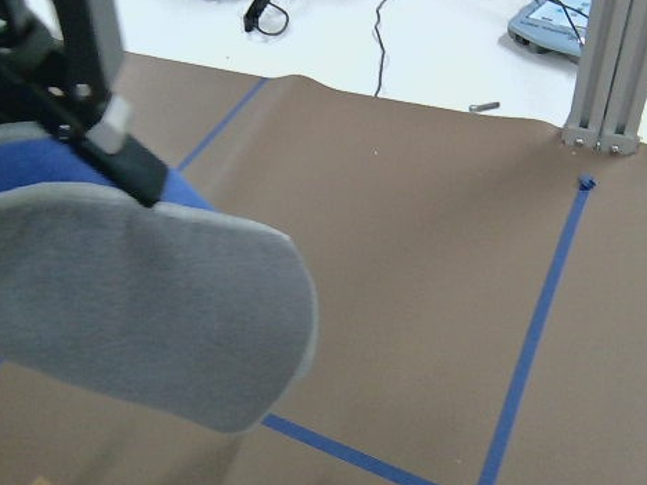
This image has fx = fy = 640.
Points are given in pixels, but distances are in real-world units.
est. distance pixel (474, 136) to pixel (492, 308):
225 millimeters
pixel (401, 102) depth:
722 millimeters
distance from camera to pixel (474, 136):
667 millimeters
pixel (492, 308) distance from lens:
515 millimeters
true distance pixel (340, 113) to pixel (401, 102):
70 millimeters
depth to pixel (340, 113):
725 millimeters
